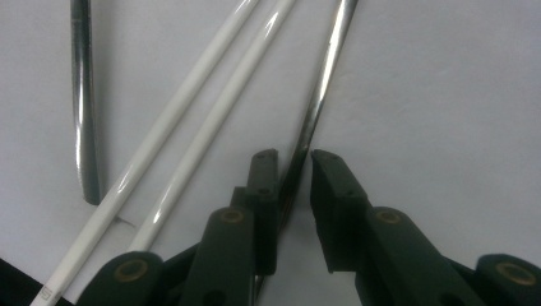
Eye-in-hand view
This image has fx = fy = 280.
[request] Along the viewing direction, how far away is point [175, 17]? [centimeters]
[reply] 10.4 cm
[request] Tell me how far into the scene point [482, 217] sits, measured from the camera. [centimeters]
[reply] 10.9 cm
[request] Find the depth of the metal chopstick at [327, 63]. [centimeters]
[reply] 10.4 cm
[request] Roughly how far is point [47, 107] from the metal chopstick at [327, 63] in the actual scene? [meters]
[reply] 0.112 m
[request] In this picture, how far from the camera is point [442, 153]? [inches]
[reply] 4.2 in
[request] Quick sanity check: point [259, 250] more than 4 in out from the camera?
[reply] no
